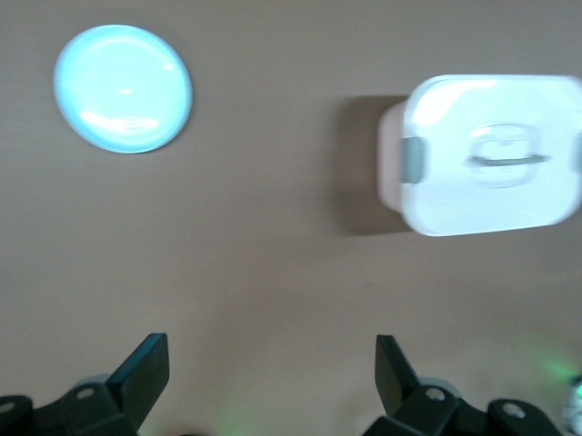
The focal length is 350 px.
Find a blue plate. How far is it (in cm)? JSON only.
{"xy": [122, 82], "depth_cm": 54.0}
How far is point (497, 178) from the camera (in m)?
0.551
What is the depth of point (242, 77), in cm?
58.1
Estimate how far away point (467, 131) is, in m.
0.522
